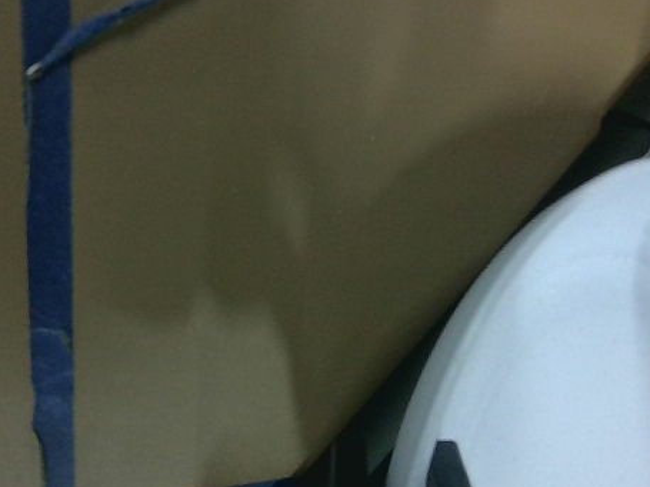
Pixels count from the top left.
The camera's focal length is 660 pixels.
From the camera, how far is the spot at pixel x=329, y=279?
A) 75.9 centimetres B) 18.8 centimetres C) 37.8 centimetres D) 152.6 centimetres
B
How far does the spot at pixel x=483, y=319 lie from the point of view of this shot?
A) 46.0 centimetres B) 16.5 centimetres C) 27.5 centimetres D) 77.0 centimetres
B
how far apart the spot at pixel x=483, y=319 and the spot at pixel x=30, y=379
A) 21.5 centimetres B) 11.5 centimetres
B
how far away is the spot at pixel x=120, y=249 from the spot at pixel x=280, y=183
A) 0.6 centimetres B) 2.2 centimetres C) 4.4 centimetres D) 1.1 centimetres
C
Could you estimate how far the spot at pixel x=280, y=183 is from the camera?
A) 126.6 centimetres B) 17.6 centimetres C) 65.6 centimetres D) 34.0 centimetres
B
